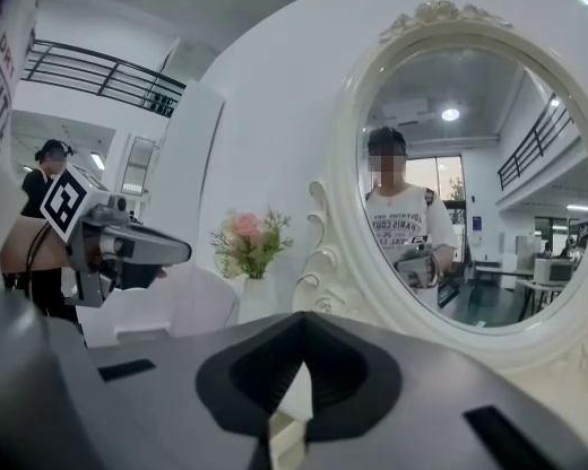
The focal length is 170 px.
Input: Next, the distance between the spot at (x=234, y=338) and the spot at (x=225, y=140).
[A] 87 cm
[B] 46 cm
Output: A
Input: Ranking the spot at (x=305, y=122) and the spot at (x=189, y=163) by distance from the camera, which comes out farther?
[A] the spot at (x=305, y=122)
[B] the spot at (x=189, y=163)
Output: B
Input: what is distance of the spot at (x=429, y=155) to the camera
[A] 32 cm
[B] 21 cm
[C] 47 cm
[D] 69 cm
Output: B
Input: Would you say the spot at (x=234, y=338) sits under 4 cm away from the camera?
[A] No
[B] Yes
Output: A
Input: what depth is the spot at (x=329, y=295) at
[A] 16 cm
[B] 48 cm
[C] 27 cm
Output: C
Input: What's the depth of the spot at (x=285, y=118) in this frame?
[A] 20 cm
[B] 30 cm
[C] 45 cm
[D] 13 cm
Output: C
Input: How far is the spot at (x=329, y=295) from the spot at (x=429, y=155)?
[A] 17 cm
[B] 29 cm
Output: B
